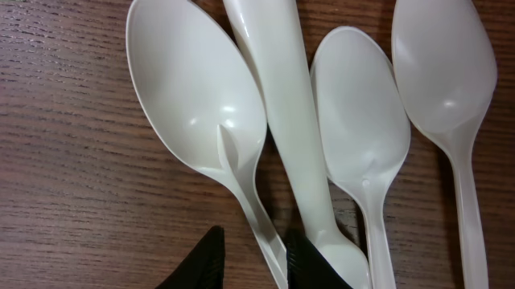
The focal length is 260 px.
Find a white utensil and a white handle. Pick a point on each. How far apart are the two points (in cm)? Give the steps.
White utensil: pixel (201, 100), depth ≈ 8.6 cm
White handle: pixel (469, 217), depth ≈ 11.1 cm
Difference in the image plane ≈ 11.9 cm
Depth difference = 11.1 − 8.6 = 2.5 cm
Total distance = √(difference in the image plane² + depth difference²) = √(11.9² + 2.5²) = 12.2 cm
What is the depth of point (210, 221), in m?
0.108
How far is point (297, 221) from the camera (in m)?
0.109
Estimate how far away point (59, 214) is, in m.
0.104
